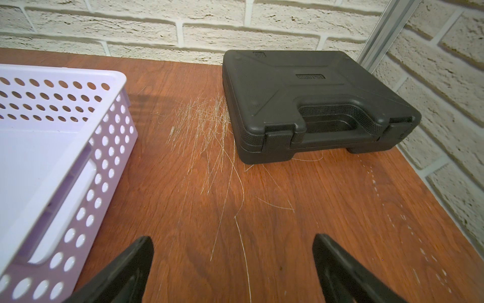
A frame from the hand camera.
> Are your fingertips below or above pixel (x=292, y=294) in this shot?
The fingertips appear above pixel (x=292, y=294) in the shot.
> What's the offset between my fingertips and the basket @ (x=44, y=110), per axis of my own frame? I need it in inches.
9.1 inches to the left, 1.4 inches up and 5.4 inches forward in the hand's frame.
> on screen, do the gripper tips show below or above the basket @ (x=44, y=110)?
In the 2D image, the gripper tips are below the basket @ (x=44, y=110).
